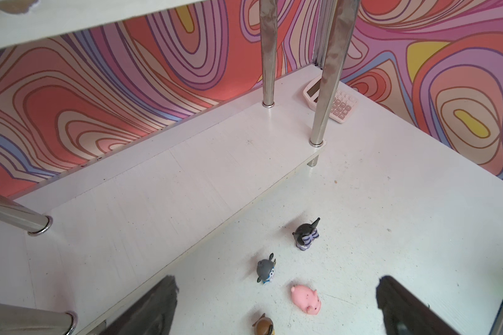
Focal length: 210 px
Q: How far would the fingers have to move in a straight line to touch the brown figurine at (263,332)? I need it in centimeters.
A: ~23 centimeters.
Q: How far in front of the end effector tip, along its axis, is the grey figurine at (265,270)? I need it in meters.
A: ~0.16 meters.
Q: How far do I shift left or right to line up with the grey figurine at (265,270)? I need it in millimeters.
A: 16 millimeters to the left.
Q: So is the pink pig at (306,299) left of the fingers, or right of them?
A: Right.
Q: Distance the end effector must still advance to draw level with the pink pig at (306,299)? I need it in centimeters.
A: ~13 centimeters.
